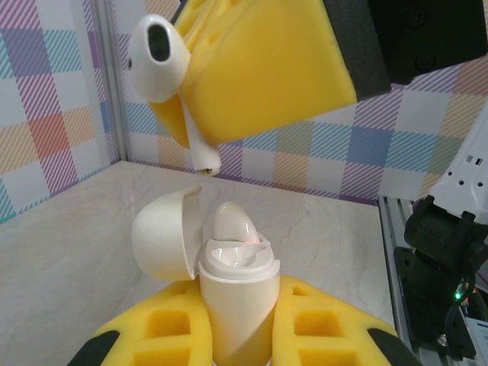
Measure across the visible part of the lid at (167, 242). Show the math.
Actual size ≈ 2.1 cm
Edges: (167, 194), (167, 280)
Size in the image = 280 - 194 = 86 px
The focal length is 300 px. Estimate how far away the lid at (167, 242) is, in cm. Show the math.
Distance from the camera = focal length · actual size / size in the image = 300 · 2.1 / 86 = 7.3 cm
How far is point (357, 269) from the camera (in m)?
0.493
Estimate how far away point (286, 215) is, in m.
0.638
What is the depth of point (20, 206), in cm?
64.5
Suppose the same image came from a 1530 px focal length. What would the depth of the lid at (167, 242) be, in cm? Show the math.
Distance from the camera = focal length · actual size / size in the image = 1530 · 2.1 / 86 = 37.4 cm
